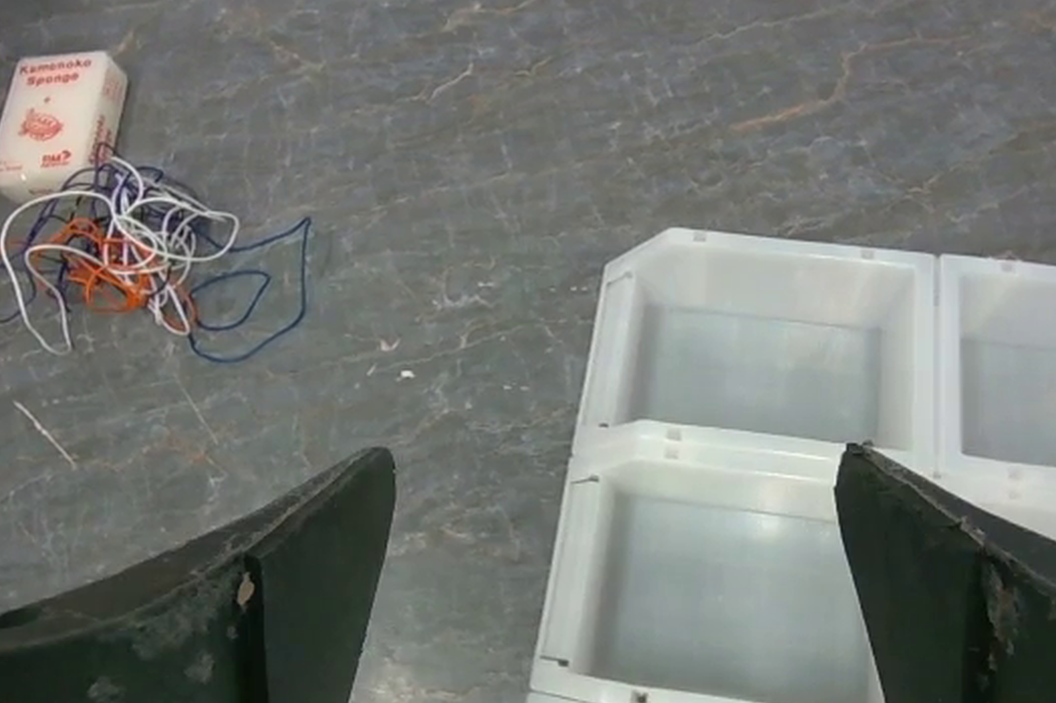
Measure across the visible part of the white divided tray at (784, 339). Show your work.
Real size ≈ 17.9 cm
Opposite edges: (595, 336), (931, 356)
Size in pixels = sqrt((931 - 595)^2 + (356 - 336)^2) = 337 px
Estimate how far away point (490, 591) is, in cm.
43.6
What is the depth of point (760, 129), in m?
0.545
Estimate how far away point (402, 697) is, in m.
0.418
